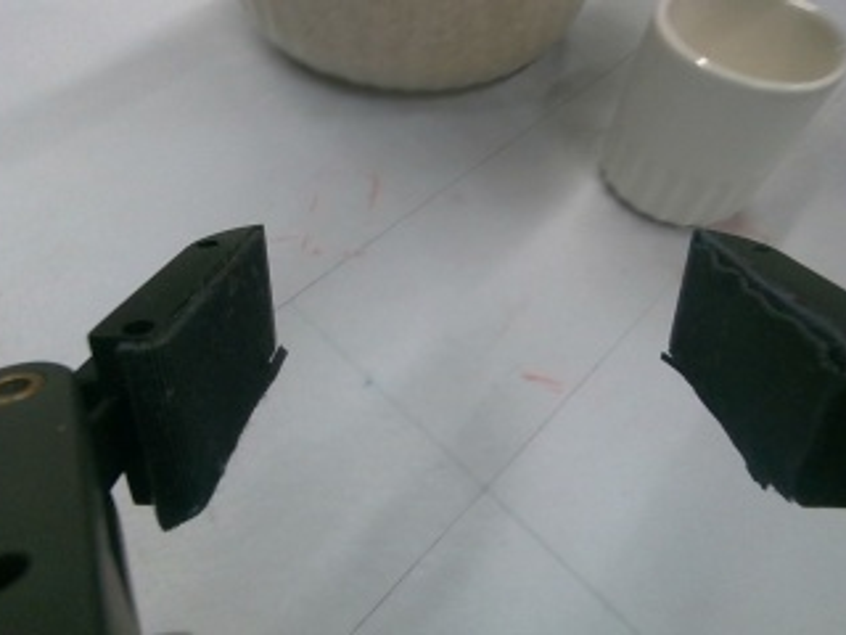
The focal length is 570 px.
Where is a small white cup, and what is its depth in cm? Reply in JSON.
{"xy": [765, 85], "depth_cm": 17.0}
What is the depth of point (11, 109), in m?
0.244
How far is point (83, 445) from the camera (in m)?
0.063
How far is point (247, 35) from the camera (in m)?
0.281
